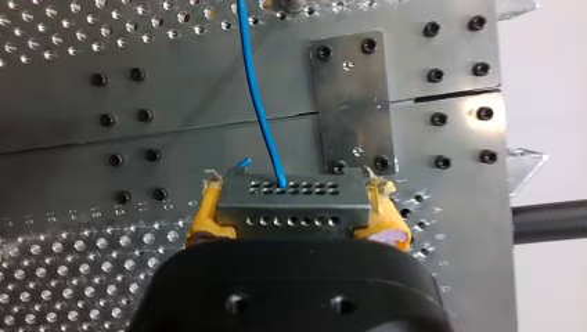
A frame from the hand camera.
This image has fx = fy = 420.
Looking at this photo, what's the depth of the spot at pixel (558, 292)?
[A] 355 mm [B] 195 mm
A
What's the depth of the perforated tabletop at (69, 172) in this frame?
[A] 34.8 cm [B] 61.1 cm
A
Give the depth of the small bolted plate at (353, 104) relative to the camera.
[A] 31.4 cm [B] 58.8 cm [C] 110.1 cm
A
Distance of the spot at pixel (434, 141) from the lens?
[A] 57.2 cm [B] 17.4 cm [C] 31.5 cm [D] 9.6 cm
C
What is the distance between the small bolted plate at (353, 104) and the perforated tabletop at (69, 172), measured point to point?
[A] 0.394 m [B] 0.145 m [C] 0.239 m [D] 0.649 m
C
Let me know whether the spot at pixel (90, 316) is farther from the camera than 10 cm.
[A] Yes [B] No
A
